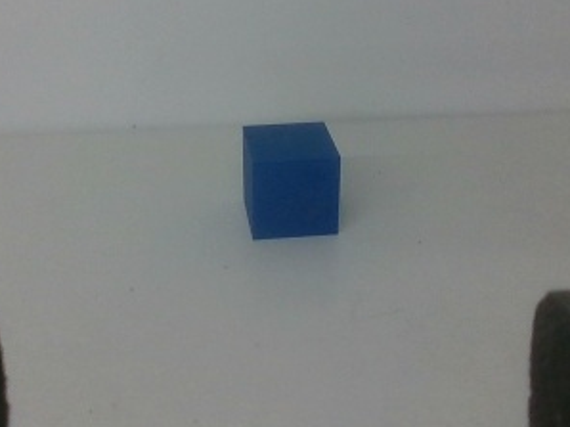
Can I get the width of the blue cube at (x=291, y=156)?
5.5cm

